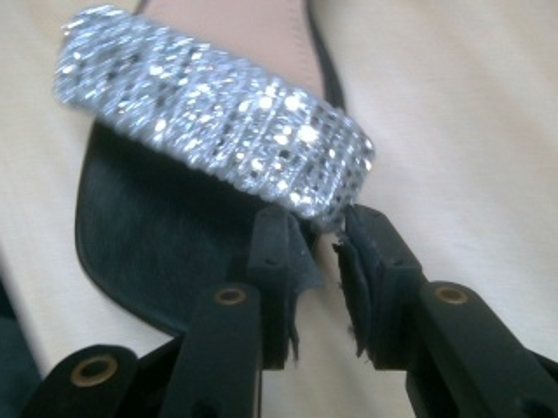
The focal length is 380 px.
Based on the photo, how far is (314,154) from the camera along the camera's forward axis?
0.361 feet

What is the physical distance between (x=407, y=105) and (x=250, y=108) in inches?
2.66

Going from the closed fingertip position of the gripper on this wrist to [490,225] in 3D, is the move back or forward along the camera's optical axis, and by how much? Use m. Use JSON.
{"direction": "forward", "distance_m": 0.023}

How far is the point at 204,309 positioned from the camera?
2.59 inches

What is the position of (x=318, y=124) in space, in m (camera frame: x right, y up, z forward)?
(0.011, 0.023, 0.104)

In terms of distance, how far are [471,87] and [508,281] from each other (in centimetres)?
7.3

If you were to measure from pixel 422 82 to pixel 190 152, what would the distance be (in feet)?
0.307

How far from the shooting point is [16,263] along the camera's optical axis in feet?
0.492

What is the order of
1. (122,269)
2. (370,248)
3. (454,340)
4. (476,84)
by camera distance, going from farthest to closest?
(476,84) → (122,269) → (370,248) → (454,340)

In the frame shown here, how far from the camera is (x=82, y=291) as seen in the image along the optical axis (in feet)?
0.476

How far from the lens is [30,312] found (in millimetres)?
146

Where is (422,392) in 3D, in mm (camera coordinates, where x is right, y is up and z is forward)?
(26, -33, 68)

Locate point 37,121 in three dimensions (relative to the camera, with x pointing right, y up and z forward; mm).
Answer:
(-102, 37, 160)

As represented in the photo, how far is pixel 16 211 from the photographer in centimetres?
15.4

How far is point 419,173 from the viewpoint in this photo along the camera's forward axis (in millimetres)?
141

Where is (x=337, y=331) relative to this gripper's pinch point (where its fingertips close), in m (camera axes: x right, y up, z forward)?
(0.011, -0.037, 0.022)

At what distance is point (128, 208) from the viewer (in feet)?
0.423

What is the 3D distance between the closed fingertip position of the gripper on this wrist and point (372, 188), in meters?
0.041

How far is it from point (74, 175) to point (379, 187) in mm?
121

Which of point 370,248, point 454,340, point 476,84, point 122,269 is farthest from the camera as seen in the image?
point 476,84

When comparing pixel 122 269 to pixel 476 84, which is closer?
pixel 122 269

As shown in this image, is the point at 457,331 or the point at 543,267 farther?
the point at 543,267

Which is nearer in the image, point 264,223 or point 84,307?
point 264,223

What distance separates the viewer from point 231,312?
0.065m

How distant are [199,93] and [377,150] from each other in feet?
0.224

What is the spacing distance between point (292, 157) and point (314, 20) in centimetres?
7.4

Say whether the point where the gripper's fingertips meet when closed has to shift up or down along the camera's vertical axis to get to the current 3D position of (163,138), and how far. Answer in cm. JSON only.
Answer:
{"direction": "up", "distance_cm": 2.8}
